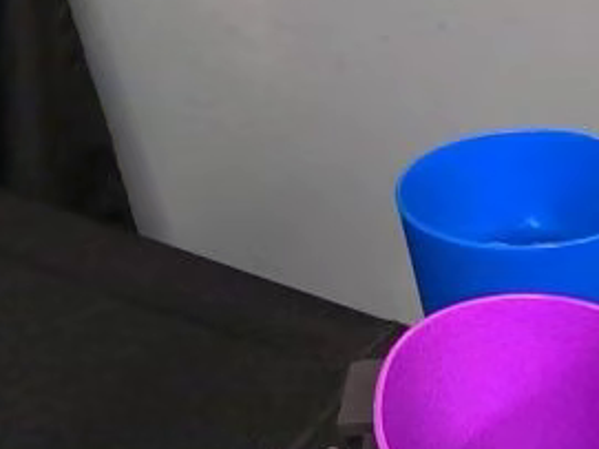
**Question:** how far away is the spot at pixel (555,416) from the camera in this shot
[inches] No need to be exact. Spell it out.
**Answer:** six inches

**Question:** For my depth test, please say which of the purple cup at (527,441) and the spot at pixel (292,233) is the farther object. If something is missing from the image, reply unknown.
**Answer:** the spot at pixel (292,233)

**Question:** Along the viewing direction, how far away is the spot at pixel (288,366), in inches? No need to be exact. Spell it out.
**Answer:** seventeen inches

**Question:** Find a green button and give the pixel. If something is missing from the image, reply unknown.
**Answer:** unknown

